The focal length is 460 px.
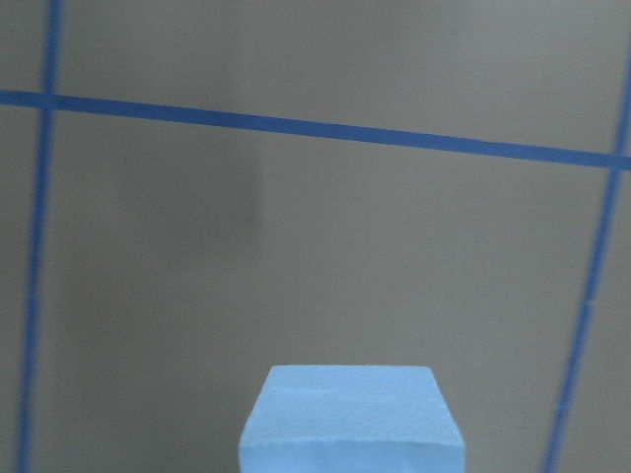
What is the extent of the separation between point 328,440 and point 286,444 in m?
0.011

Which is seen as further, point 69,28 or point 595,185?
point 595,185

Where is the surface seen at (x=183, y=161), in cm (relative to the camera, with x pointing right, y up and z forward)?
(-9.1, 5.4, 31.8)

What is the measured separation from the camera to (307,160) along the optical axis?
0.320 meters

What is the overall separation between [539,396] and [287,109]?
0.285 metres

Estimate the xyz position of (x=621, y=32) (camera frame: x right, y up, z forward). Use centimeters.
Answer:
(21.0, 14.2, 31.2)

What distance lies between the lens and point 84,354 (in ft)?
1.101

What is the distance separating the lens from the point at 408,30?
30.9cm

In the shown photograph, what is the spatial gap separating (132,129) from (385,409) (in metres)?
0.264

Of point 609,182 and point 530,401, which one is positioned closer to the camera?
point 609,182

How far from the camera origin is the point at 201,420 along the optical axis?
34.4 cm

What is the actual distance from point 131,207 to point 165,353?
109mm

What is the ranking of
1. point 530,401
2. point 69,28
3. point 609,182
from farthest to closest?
point 530,401 > point 609,182 > point 69,28

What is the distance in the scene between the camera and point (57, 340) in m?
0.334

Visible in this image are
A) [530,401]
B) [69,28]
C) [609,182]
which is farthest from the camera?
[530,401]

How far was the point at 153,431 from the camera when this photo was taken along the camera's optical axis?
0.344 meters

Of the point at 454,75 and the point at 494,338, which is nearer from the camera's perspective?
the point at 454,75

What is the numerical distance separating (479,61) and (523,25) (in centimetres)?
3.7

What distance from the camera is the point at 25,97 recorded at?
311 millimetres

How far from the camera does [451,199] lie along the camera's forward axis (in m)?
0.326

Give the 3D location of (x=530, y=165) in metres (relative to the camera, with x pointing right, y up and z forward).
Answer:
(0.153, 0.052, 0.324)

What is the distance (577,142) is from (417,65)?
0.413ft

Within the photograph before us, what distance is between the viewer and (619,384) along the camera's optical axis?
349 mm
